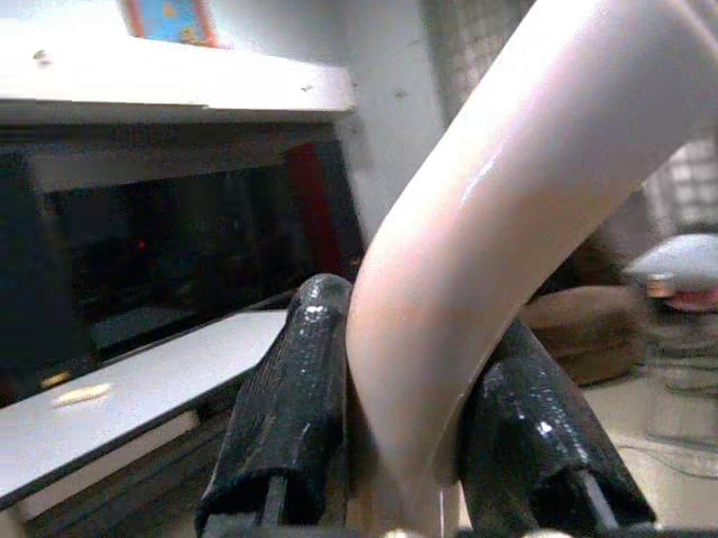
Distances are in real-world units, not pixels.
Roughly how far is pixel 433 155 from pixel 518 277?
2.1cm

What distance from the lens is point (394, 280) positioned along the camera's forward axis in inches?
2.38

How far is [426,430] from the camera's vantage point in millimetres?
63

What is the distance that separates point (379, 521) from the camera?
0.07 metres

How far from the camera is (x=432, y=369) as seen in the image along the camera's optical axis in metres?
0.06

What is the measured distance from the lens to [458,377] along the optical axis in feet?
0.20

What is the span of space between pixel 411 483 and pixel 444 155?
0.154 feet

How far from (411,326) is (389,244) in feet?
0.04

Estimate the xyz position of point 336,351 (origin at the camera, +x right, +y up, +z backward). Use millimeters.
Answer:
(-3, -13, -65)

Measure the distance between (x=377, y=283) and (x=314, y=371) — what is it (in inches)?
0.58

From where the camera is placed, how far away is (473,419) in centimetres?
6.3

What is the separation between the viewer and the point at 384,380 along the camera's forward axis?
0.06 metres

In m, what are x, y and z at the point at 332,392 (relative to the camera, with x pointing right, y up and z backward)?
(-0.004, -0.017, -0.059)

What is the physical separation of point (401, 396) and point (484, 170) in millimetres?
32

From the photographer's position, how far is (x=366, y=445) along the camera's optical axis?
64 mm

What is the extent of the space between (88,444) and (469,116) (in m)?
0.95

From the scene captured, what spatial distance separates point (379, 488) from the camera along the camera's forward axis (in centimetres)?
6.5

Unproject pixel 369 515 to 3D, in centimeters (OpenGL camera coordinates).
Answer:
(0.2, -3.7, -6.7)
